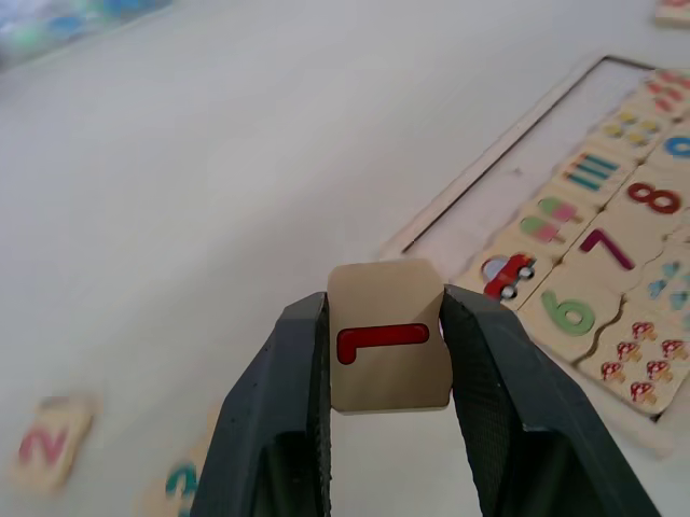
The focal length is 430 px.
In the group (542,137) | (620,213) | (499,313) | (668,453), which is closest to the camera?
(499,313)

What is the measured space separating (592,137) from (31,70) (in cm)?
47.8

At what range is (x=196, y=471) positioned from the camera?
0.158 meters

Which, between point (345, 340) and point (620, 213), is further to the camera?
point (620, 213)

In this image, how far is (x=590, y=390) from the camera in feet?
0.484

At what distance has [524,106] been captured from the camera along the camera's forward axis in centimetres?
23.9

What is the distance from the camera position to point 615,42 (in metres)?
0.257

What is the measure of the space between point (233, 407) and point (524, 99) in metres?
0.243

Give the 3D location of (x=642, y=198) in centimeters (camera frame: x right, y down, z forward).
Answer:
(13.1, -2.6, 18.5)

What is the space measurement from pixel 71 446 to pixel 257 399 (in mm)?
159

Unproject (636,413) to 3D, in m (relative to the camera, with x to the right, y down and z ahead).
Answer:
(0.099, 0.053, 0.142)

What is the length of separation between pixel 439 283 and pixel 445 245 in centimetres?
10.0

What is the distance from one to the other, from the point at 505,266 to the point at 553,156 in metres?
0.073

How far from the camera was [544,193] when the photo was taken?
198 mm

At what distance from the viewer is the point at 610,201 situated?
0.615 feet

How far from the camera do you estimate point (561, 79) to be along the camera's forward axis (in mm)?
246

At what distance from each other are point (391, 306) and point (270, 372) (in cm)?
3.7

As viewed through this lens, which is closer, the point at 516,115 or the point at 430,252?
the point at 430,252

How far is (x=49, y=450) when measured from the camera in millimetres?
175

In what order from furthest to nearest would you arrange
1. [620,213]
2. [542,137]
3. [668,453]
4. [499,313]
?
1. [542,137]
2. [620,213]
3. [668,453]
4. [499,313]

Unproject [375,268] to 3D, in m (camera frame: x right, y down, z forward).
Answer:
(0.007, 0.003, 0.100)

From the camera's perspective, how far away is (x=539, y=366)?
6.6cm

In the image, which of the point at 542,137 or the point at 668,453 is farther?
the point at 542,137
